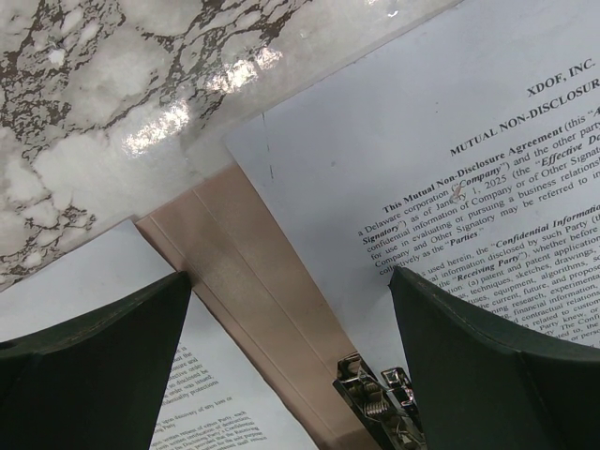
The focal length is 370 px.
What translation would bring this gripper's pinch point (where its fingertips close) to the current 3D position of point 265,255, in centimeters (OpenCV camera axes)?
(-0.9, -0.8, 0.0)

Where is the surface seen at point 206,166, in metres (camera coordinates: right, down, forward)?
(-0.035, -0.023, 0.133)

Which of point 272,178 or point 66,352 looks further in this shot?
point 272,178

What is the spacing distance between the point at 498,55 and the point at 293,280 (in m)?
0.108

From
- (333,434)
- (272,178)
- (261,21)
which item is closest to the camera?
(261,21)

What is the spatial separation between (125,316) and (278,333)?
0.273 ft

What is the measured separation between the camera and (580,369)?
47 mm

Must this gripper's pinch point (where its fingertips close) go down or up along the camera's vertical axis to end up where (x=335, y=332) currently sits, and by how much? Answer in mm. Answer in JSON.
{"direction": "down", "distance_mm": 28}

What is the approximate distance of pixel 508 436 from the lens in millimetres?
67

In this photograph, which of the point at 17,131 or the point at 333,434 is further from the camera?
the point at 333,434

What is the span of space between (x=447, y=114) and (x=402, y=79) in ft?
0.065

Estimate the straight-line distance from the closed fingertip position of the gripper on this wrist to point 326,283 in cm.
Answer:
1.8

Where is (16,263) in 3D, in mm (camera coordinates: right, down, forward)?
(-122, 15, 154)

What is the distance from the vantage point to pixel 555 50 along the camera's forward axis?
11.3 centimetres

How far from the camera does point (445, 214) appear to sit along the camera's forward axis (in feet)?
0.454

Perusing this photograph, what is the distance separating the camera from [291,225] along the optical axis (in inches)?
5.62

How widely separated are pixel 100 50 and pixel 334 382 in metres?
0.168

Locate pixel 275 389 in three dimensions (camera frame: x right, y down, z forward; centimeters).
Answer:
(-1.4, 8.1, 18.5)

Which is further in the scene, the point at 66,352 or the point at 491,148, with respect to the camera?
the point at 491,148

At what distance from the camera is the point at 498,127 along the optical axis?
124 millimetres

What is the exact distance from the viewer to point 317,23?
0.112m

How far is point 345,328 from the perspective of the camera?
0.542 ft

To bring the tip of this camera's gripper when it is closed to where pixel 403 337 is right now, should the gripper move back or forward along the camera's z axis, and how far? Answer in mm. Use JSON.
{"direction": "back", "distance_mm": 20}

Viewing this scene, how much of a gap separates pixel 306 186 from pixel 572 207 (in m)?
0.100

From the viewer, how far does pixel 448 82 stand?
4.64 inches

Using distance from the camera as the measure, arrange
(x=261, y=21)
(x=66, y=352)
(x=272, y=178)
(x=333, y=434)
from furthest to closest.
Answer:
(x=333, y=434)
(x=272, y=178)
(x=261, y=21)
(x=66, y=352)

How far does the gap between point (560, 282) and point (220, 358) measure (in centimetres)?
15.4
